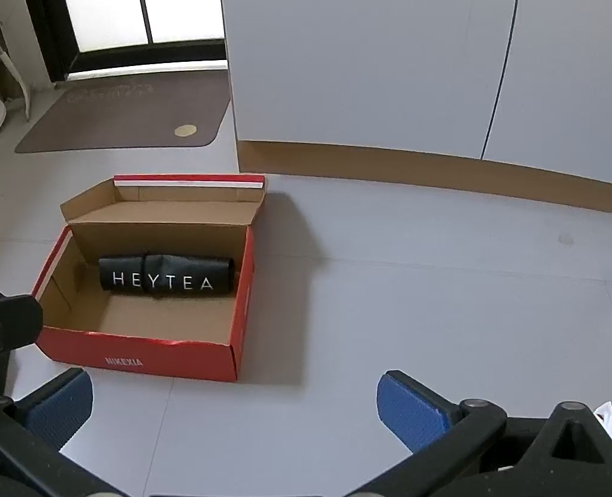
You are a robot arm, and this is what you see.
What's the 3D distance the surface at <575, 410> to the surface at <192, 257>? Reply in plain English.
The vector from the surface at <575, 410> to the surface at <192, 257> has a length of 61.2 cm.
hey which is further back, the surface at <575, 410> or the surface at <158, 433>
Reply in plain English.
Of the surface at <575, 410> and the surface at <158, 433>, the one farther from the camera is the surface at <158, 433>.
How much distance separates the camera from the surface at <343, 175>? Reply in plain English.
The surface at <343, 175> sits 85.4 cm from the camera.
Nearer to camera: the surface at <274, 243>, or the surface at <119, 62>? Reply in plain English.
Of the surface at <274, 243> and the surface at <119, 62>, nearest the camera position is the surface at <274, 243>.
